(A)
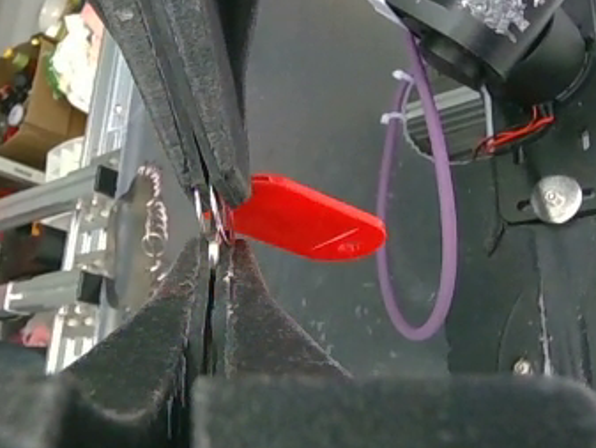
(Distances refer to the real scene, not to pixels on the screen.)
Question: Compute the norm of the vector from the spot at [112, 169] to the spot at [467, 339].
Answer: 44.1 cm

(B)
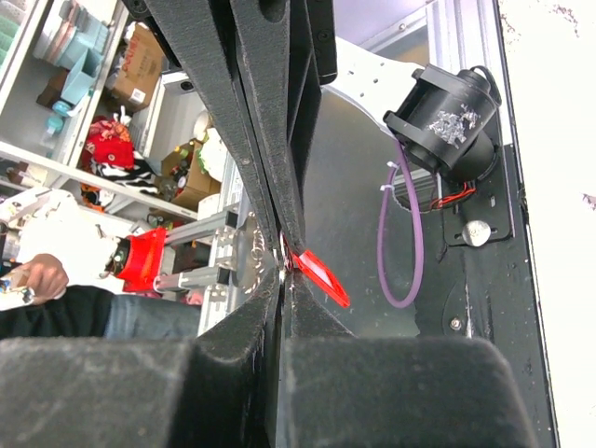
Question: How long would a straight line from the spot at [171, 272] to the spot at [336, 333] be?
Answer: 86.5 cm

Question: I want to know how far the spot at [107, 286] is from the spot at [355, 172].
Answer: 88.5 cm

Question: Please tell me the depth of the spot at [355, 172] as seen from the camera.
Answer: 55.8 cm

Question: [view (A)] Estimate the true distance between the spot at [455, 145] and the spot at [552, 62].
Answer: 9.5 cm

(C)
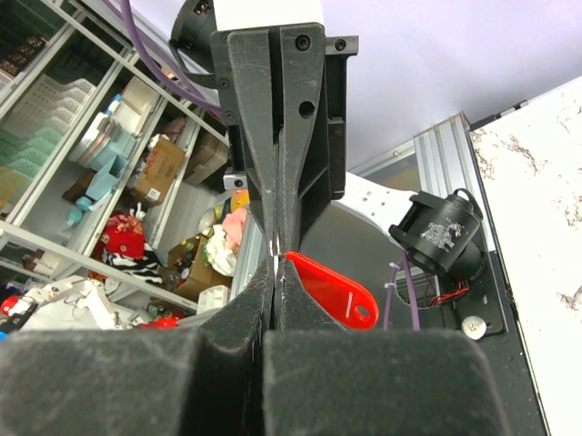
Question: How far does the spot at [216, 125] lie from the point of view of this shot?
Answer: 262.4 cm

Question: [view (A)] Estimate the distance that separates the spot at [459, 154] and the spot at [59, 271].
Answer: 45.8 cm

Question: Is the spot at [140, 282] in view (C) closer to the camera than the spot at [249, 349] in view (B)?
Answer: nope

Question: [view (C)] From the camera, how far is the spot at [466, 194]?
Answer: 49.5 cm

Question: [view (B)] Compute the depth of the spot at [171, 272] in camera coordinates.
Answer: 88.1 cm

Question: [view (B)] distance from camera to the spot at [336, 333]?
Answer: 8.2 cm

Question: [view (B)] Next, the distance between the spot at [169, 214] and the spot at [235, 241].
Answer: 147.1 cm

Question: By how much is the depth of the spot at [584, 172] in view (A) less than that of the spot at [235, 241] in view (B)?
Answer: 31.1 cm

